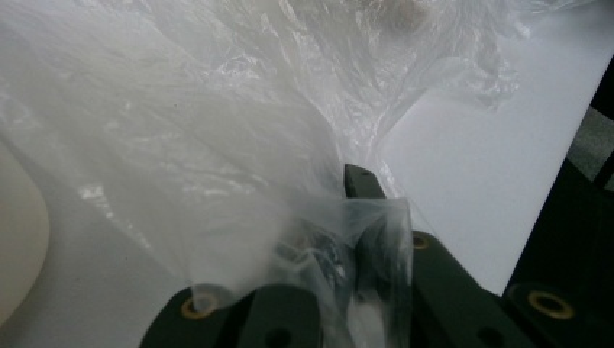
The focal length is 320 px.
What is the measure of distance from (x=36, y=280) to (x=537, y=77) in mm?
263

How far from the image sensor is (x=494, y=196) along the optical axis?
0.142 m

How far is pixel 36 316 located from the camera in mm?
89

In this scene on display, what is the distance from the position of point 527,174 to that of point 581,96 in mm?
90

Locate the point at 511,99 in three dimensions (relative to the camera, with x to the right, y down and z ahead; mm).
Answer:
(117, -43, 179)

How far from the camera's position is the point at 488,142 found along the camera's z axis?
15.7 centimetres

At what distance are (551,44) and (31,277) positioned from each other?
303 mm

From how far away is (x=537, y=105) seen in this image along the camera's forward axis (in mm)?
181

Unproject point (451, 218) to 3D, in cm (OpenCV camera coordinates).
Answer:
(6.1, 1.9, 13.3)

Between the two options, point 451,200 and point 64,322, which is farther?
point 451,200

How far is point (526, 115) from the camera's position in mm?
174

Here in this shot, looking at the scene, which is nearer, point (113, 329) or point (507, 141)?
point (113, 329)

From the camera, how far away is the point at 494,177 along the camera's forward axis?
14.7cm

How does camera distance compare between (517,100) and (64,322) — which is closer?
(64,322)

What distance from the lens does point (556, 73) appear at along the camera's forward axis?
0.200 meters

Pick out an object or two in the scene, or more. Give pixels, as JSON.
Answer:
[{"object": "bag", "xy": [219, 131]}]

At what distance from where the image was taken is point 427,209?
0.134 meters

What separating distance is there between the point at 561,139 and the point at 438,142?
7.7 cm
